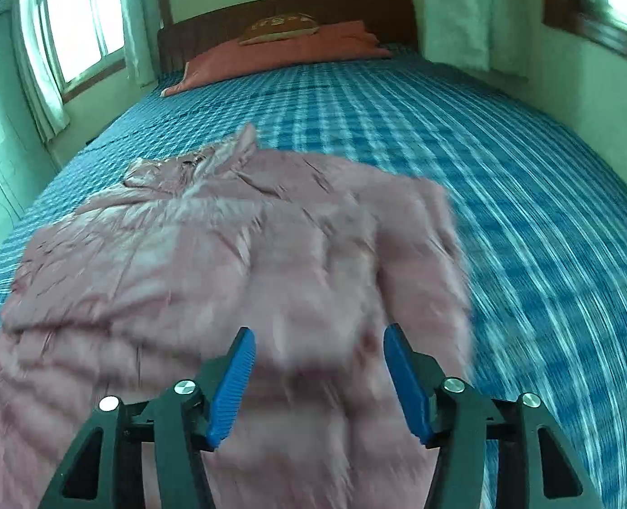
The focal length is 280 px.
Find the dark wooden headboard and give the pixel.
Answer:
(289, 6)

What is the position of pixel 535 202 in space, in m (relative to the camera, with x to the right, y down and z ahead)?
(0.251, -0.062, 0.240)

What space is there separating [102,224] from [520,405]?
346 millimetres

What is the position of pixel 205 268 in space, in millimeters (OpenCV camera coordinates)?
(-76, 9, 186)

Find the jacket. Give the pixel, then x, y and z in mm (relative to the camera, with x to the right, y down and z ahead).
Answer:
[208,249], at (-79, -4, 200)

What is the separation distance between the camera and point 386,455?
0.102 m

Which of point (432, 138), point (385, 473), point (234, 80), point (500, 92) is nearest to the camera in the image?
point (385, 473)

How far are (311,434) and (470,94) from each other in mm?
759

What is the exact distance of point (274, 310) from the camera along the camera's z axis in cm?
15.5

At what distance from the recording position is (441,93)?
52.9 cm

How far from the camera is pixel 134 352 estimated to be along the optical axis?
0.144 m

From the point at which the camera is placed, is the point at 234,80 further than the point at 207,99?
Yes

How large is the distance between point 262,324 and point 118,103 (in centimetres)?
213.0

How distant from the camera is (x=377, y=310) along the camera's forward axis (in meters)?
0.153

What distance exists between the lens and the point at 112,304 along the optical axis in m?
0.166

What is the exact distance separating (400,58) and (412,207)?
44.58 inches

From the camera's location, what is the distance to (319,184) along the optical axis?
9.87 inches

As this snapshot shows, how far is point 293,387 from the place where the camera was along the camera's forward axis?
0.128 meters

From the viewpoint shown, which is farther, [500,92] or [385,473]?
[500,92]
